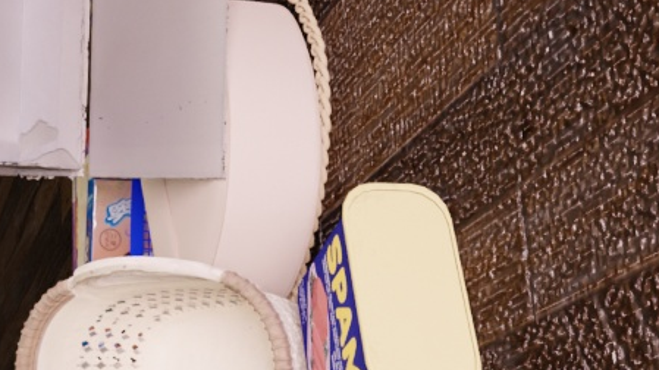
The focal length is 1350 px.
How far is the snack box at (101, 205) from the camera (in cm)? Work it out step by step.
Opposite edges: (77, 174), (77, 270)
Physical size: about 9.3 cm
Size in the image = 270 - 174 = 96 px
Distance = focal length * physical size / size in the image = 1350 * 9.3 / 96 = 130.8 cm
